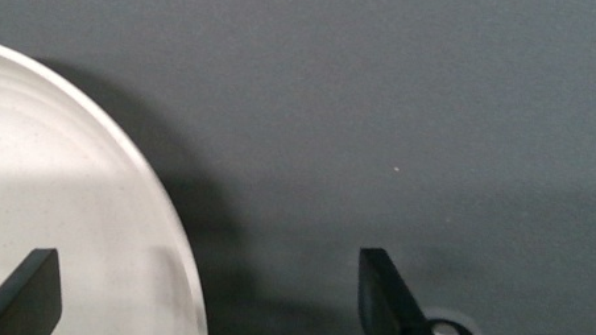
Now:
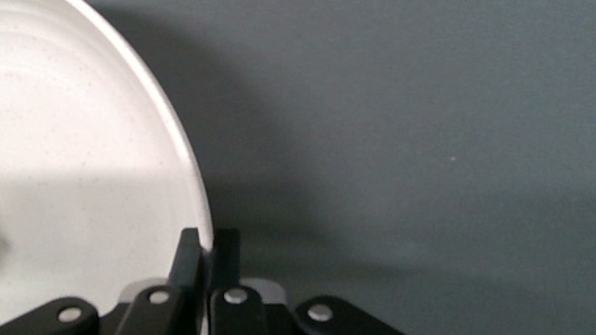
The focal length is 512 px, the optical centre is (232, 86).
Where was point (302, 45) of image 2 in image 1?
[236, 42]
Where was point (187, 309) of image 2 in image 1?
on the gripper
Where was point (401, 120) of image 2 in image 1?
[342, 126]
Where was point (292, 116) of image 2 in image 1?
[224, 120]
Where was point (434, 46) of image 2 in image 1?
[377, 46]
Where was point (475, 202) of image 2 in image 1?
[420, 216]
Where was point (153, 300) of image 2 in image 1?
on the gripper
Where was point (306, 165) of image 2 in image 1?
[240, 174]
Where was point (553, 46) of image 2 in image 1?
[504, 48]
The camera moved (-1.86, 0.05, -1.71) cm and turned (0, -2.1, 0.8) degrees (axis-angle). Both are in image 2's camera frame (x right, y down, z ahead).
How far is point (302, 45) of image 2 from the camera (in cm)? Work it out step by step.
Same point in image 1: (236, 42)
Lens distortion: small
With the camera's turn undone = (236, 42) rotated by (0, 2.1, -0.8) degrees = (254, 42)
Parallax in x = 254 - 302 = -48 px
Pixels from centre = 254 - 232 = 22 px
Depth = (focal length * move right - pixels from centre * move ahead) / parallax = (512 * (-1.86) - 22 * (-1.71)) / (-48) = (-952.32 - (-37.62)) / (-48) = -914.7 / (-48) = 19.1 cm
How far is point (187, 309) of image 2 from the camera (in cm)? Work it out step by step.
Same point in image 1: it moves with the camera, so can't triangulate
Estimated depth: about 12.5 cm
